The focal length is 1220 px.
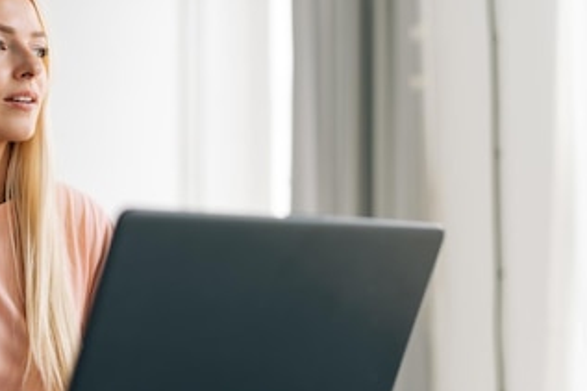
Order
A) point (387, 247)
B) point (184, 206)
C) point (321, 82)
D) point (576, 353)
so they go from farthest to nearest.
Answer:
point (184, 206) > point (321, 82) > point (576, 353) > point (387, 247)

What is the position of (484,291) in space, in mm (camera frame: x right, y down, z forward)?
(459, 232, 3009)

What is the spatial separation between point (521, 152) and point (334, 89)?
84cm

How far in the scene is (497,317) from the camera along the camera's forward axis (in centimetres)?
289

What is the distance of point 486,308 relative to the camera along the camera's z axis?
9.86 ft

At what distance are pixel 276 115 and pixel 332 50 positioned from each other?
854mm

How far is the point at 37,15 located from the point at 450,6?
1629 mm

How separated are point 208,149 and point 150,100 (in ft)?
0.91

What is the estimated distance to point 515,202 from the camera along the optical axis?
2884 mm

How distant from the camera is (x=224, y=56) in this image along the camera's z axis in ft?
14.9

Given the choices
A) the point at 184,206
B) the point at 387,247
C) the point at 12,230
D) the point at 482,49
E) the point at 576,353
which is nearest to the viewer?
the point at 387,247

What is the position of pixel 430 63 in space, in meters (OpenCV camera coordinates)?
(0.35, -0.34, 3.21)

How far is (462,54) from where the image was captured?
313cm

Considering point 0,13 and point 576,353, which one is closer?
point 0,13

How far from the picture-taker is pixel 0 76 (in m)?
1.69

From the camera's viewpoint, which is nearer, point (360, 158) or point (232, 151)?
point (360, 158)

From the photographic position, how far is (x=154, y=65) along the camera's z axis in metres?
4.43

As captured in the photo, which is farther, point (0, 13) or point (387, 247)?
point (0, 13)

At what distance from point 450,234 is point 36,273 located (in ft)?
5.56

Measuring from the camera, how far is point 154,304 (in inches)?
33.6

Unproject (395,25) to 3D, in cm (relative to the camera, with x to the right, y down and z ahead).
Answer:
(27, -46, 331)

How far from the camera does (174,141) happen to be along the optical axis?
4.45 m

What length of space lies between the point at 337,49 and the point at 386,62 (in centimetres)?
26
